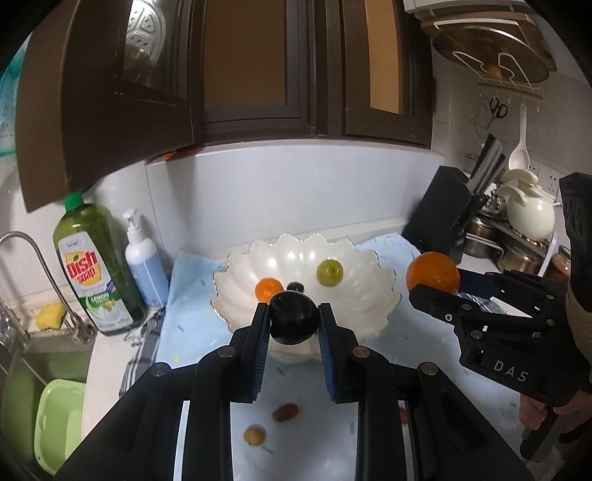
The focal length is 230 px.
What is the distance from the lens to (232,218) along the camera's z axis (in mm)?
410

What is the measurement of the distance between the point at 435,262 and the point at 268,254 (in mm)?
331

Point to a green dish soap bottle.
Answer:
(93, 266)

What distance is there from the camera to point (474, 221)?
47.2 centimetres

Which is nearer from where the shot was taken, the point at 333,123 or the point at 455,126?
the point at 333,123

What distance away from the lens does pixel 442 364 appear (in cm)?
24.9

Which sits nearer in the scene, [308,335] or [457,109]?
[308,335]

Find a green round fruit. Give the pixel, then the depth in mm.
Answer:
[329, 273], 391 mm

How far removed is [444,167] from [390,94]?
0.26 metres

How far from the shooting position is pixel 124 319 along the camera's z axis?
29.1 centimetres

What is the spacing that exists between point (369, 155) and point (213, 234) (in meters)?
0.37

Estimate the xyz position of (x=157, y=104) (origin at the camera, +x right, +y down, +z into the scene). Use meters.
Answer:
(-0.138, -0.149, 0.164)

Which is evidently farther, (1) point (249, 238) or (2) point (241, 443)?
(1) point (249, 238)

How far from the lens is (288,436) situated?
19.0 centimetres

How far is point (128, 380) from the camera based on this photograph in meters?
0.22

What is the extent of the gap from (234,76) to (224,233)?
36.7cm

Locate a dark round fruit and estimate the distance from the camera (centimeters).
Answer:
[294,317], 10.6 centimeters

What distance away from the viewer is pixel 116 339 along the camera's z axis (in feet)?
0.94

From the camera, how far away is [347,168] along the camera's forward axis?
0.45m

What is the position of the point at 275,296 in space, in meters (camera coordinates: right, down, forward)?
(-0.009, 0.023, 0.115)

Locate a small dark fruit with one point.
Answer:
[296,286]

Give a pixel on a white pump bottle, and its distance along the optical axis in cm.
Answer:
[145,261], 30.6 cm

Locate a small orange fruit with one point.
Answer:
(268, 289)
